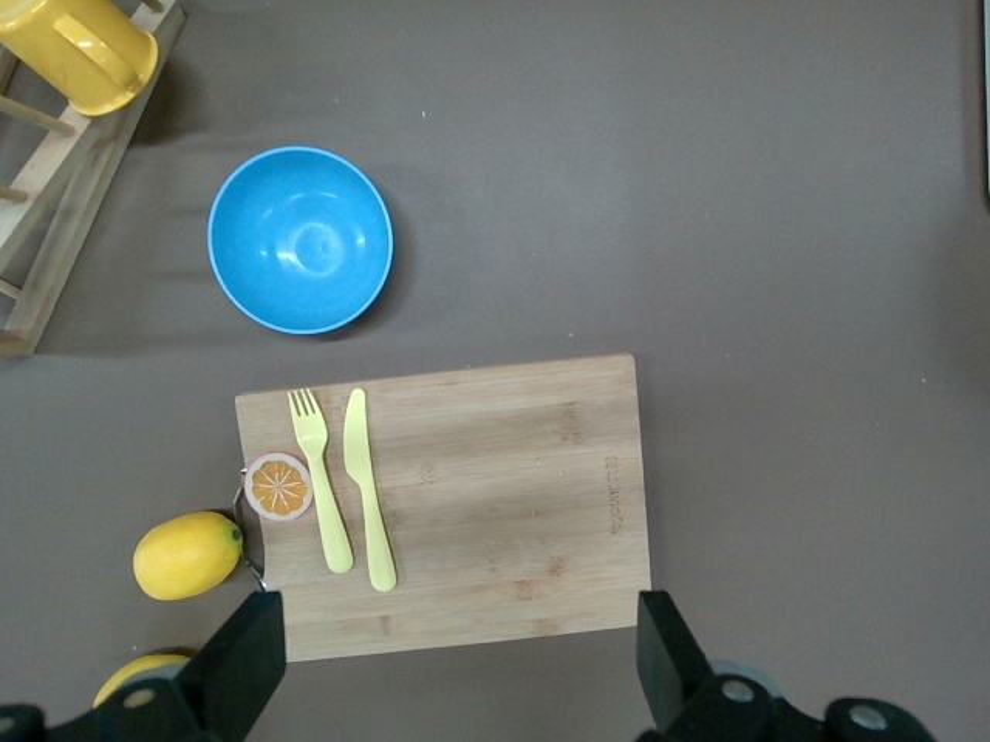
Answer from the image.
Query: Determine the axial distance between the fingertips and the yellow fork.
(1) 32.4 centimeters (2) 63.7 centimeters (3) 8.4 centimeters (4) 16.5 centimeters
Result: 1
Query: if the hand moves 20 centimeters straight ahead, does it still fall short of the small orange-slice disc
(1) Yes (2) No
Result: 1
Query: Determine whether the board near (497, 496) is within 10 centimeters of the end-effector fingertips.
(1) No (2) Yes
Result: 1
Query: Determine whether the lemon is within 89 centimeters of the end-effector fingertips.
(1) No (2) Yes
Result: 2
Query: Test item: indicate whether the yellow fork is located left or right of the gripper.
(1) left (2) right
Result: 1
Query: Side offset from my fingertips to the small orange-slice disc?
(1) right: 17.1 centimeters (2) left: 17.1 centimeters
Result: 2
